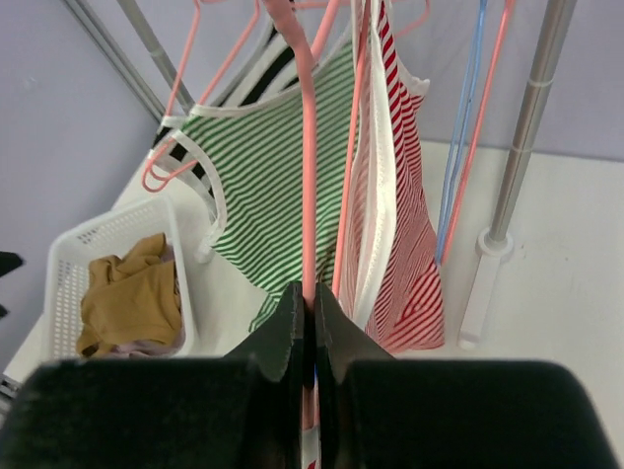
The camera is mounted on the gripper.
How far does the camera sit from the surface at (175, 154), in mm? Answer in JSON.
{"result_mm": 459}

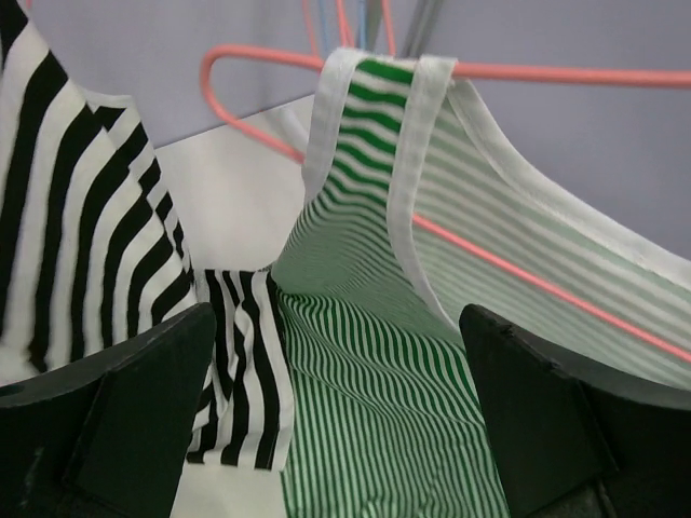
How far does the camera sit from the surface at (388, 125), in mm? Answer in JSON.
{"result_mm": 161}

